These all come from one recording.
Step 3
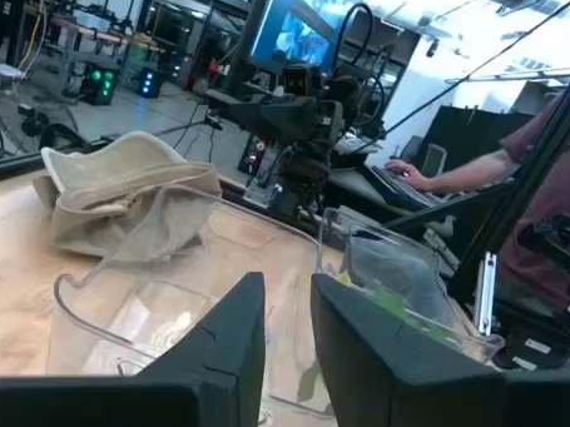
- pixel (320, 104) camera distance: 594mm
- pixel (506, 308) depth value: 804mm
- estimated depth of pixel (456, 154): 5277mm
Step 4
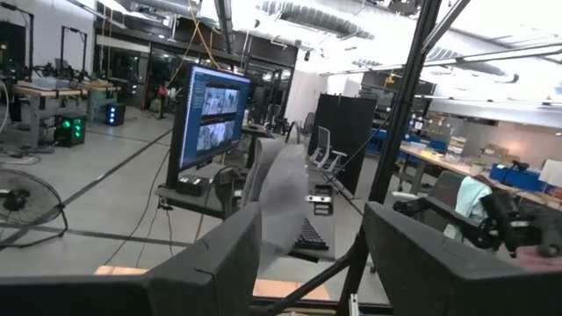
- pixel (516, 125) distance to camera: 4959mm
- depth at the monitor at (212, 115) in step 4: 1330mm
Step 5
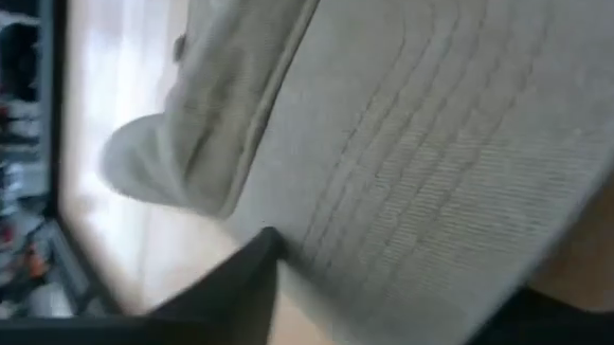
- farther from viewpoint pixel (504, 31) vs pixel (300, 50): Pixel (300, 50)
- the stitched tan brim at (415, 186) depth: 83mm
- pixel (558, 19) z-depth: 69mm
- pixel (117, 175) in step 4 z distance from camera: 3928mm
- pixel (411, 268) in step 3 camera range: 609mm
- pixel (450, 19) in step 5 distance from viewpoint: 82mm
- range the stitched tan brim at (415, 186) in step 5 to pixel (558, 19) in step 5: 44mm
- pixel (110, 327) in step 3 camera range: 335mm
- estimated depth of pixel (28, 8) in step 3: 4147mm
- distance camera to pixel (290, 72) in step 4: 5857mm
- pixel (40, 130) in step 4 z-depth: 4478mm
